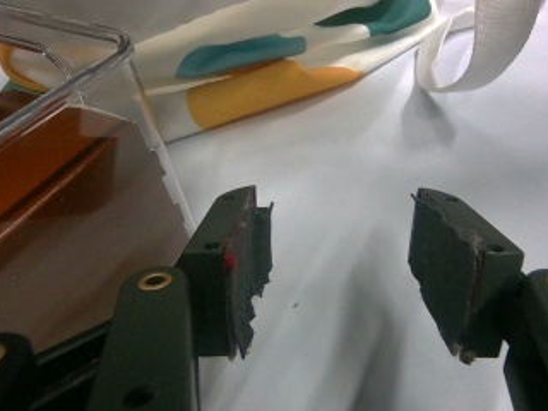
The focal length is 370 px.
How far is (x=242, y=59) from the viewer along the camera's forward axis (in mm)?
174

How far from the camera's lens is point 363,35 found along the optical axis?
0.204 meters

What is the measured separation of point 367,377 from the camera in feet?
0.354

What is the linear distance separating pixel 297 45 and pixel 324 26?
2.2 cm

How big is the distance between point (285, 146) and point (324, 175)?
27 mm

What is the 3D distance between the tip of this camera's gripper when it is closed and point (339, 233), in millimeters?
31

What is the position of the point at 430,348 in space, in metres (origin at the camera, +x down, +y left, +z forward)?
(0.044, -0.049, 0.111)

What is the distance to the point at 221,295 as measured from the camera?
7.3 cm

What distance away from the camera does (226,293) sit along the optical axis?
7.2 cm

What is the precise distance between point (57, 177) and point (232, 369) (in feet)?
0.236

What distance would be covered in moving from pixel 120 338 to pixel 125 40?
65mm

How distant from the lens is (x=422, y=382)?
10.5 centimetres

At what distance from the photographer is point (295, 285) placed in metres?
0.130

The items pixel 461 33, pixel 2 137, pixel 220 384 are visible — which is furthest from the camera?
pixel 461 33

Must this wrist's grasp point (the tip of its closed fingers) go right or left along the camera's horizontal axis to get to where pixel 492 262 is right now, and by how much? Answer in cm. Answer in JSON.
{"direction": "right", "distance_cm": 2.3}

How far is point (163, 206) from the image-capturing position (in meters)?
0.119

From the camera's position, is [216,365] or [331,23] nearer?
[216,365]

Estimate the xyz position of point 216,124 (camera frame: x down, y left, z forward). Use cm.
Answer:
(-4.0, 2.8, 18.5)

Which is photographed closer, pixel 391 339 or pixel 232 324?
pixel 232 324

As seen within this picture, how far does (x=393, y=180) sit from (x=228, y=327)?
10.9 cm

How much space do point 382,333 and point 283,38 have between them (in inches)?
5.46

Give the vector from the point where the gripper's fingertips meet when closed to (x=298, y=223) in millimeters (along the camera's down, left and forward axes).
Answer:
(0, 8, 35)

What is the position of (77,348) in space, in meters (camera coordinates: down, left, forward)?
(0.024, 0.032, 0.064)

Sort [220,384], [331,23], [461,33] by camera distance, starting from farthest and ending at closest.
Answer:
[461,33], [331,23], [220,384]

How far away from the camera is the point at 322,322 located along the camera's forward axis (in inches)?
4.74

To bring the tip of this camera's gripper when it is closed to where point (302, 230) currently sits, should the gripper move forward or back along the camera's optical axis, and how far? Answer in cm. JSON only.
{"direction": "forward", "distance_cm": 3.3}

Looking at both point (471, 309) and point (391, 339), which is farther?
point (391, 339)
